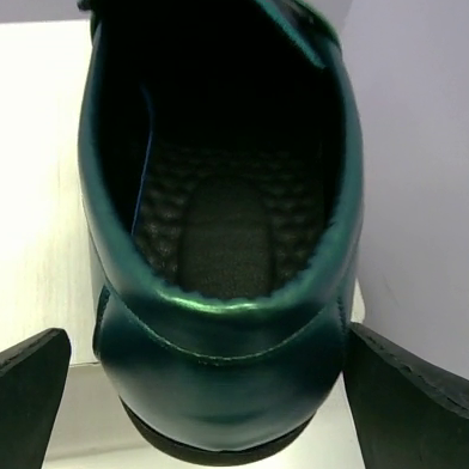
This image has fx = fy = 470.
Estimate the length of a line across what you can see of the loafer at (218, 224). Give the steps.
Actual size ≈ 5.6 cm
Edges: (89, 224), (360, 224)
Size in pixels = 360 - 89 = 271 px
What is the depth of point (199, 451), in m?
0.130
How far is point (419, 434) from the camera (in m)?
0.091
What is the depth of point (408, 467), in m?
0.097
